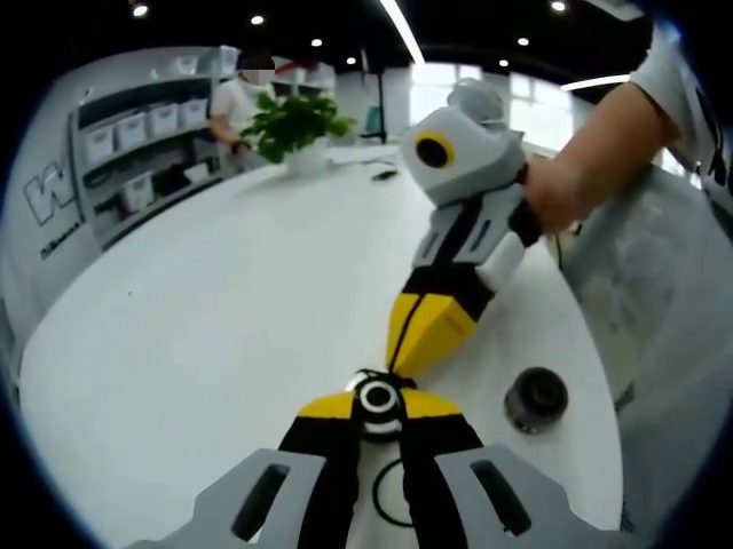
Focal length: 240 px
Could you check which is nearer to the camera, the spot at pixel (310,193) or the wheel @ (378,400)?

Pretty sure it's the wheel @ (378,400).

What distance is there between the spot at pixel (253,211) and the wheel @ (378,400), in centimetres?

Around 48.8 cm.

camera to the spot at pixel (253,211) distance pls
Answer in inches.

Looks like 18.4 in.

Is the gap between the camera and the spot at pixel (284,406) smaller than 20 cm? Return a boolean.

true

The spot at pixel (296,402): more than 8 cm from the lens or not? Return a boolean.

true

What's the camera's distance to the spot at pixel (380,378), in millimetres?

It's roughly 128 mm from the lens.

